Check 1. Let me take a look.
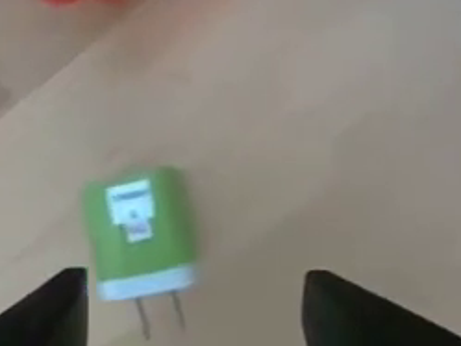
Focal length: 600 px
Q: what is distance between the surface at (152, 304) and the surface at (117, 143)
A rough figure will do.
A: roughly 6 cm
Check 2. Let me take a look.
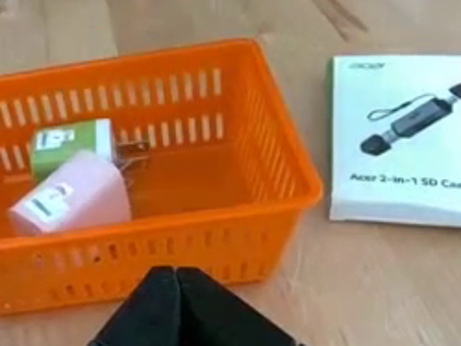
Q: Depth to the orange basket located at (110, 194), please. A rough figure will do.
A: roughly 25 cm
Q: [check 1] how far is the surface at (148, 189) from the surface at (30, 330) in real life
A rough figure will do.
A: roughly 11 cm
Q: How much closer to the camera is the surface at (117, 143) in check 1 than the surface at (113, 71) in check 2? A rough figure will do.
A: 7 cm
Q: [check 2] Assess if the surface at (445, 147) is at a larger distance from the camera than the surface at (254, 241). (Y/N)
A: Y
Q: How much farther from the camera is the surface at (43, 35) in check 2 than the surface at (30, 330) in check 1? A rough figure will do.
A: 35 cm
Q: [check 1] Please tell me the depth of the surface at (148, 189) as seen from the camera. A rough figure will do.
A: roughly 19 cm
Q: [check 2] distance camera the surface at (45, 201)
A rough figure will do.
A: roughly 23 cm
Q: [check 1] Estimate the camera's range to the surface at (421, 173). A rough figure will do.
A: roughly 22 cm
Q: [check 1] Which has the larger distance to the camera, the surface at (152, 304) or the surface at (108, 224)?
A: the surface at (152, 304)
